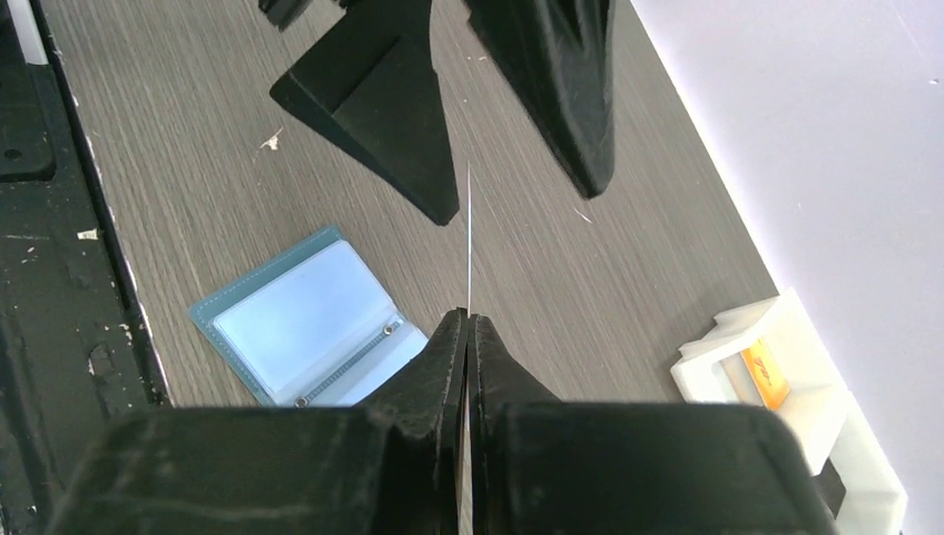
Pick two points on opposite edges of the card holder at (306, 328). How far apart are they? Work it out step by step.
Real size ≈ 9.9 cm
Edge pixels: (243, 380), (372, 274)
Size in the image = √((372 - 243)² + (380 - 274)²) = 167 px
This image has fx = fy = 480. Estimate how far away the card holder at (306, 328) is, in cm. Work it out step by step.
Depth = focal length · real size / size in the image = 480 · 9.9 / 167 = 28.5 cm
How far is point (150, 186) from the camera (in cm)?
27.4
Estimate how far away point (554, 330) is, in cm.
40.7
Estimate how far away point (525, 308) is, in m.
0.398
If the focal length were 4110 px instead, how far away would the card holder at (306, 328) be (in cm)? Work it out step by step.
Depth = focal length · real size / size in the image = 4110 · 9.9 / 167 = 243.6 cm
